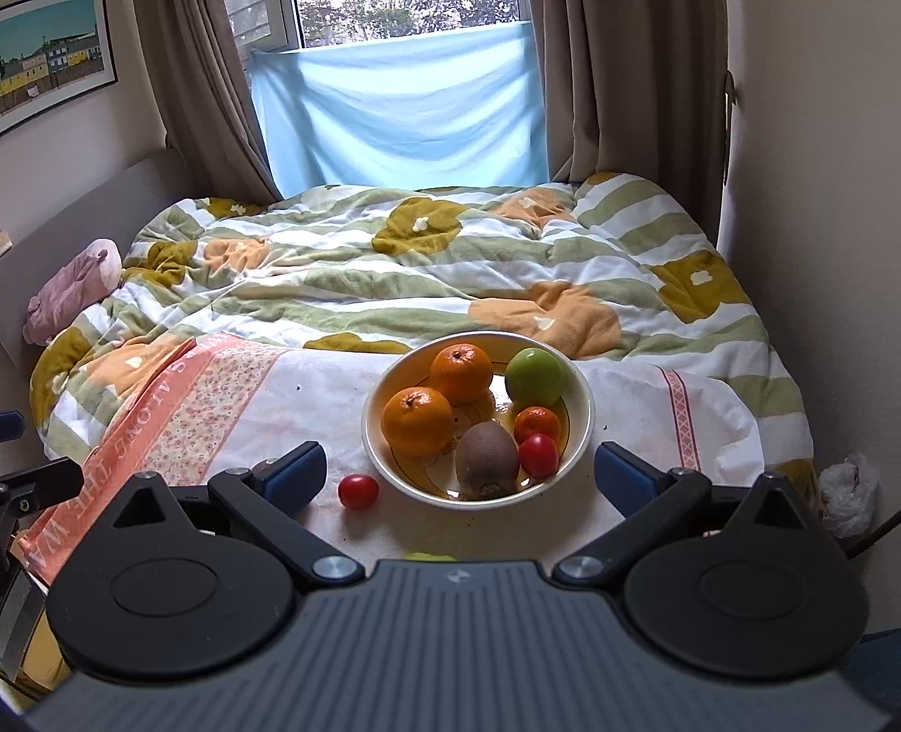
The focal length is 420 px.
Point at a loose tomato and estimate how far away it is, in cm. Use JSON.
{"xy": [358, 490], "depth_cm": 31.7}
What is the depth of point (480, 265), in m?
0.899
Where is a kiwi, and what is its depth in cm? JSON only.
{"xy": [487, 459], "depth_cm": 30.6}
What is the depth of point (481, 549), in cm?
29.1
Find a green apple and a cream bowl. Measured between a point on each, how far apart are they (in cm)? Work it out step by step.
Green apple: pixel (535, 374), depth ~ 35.9 cm
Cream bowl: pixel (586, 405), depth ~ 34.7 cm
Gap across the image ~ 5.0 cm
Depth gap = 35.9 - 34.7 = 1.2 cm
Total distance = sqrt(gap across the image**2 + depth gap**2) = sqrt(5.0**2 + 1.2**2) = 5.1 cm
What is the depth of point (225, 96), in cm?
123.4
